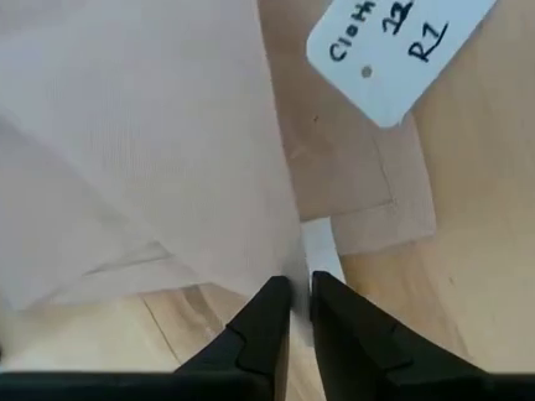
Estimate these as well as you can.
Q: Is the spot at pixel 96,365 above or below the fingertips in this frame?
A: below
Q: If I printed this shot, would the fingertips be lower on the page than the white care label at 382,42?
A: yes
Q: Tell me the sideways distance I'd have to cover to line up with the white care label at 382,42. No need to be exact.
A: right 24 mm
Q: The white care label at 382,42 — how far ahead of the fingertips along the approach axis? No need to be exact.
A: 30 mm
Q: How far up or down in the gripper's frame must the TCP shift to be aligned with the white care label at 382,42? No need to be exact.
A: up 66 mm
